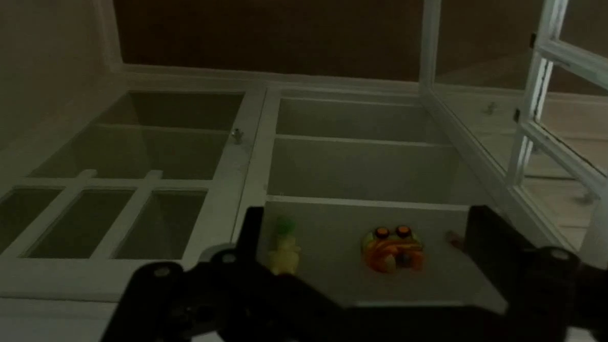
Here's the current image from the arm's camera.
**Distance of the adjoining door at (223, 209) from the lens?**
0.643 m.

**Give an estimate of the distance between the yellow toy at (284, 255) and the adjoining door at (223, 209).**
0.169 m.

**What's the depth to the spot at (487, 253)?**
0.144 m.

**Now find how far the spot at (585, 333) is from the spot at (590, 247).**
0.107 m.

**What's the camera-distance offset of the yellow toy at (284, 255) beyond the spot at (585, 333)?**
0.265 m.

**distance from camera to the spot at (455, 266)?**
0.835 m.

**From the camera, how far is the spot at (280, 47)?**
1.296 m.

